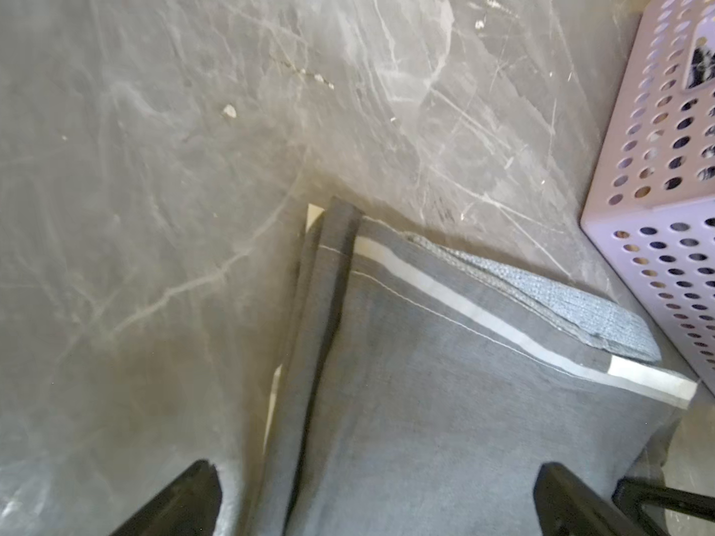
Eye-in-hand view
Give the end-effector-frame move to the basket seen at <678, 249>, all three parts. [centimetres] Right: 18.8 centimeters, up: 1.7 centimeters and forward: 13.1 centimeters
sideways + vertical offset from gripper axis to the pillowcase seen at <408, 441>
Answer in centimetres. Right: 1.6 centimeters and down: 3.1 centimeters
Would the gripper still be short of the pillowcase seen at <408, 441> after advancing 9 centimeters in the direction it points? No
